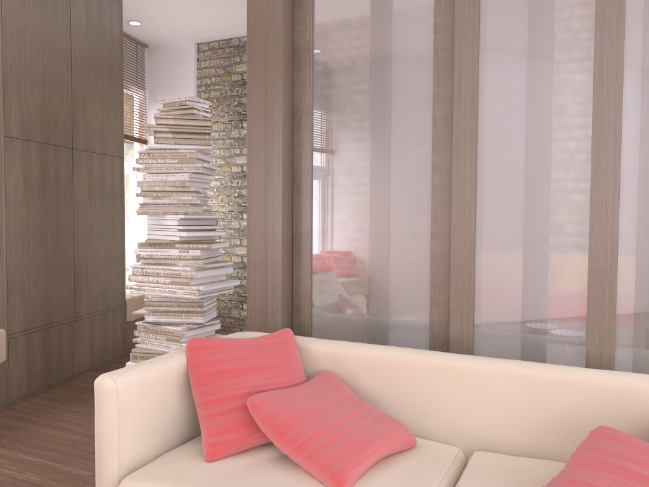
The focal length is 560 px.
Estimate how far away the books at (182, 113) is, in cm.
383.0
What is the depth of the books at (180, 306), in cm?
383.4
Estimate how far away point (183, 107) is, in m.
3.81
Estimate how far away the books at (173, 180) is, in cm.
385.3
